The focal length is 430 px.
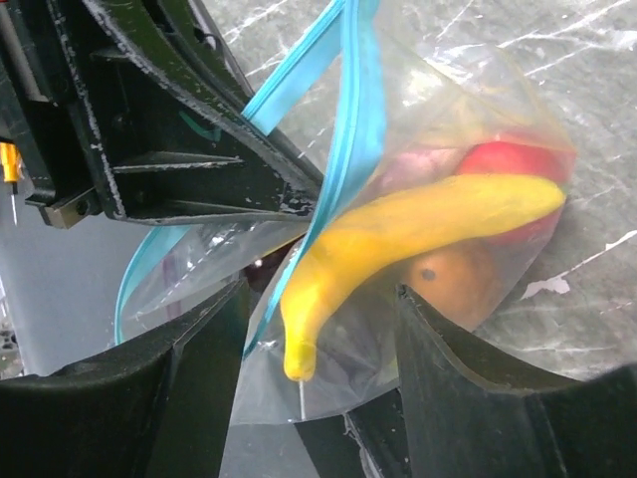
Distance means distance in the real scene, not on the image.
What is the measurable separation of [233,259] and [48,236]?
534 millimetres

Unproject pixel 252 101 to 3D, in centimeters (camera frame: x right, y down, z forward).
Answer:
(-2.4, -5.0, 15.8)

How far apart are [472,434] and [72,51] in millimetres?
153

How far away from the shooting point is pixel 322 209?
15.3 centimetres

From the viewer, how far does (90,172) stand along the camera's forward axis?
6.70 inches

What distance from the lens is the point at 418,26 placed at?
0.36 meters

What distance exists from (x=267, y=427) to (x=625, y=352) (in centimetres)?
30.2

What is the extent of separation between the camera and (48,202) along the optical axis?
15.7 cm

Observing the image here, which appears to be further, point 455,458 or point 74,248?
point 74,248

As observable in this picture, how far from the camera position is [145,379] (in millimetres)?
72

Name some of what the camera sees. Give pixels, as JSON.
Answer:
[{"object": "yellow banana", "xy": [403, 234]}, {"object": "orange", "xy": [451, 281]}]

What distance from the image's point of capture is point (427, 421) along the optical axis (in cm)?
9.1

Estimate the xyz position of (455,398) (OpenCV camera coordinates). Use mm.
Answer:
(23, 26, 70)

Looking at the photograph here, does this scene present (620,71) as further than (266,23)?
No

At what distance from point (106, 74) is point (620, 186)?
309mm

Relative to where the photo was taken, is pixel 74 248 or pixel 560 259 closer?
pixel 560 259

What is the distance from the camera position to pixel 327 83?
0.40 metres

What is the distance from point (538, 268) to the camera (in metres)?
0.30
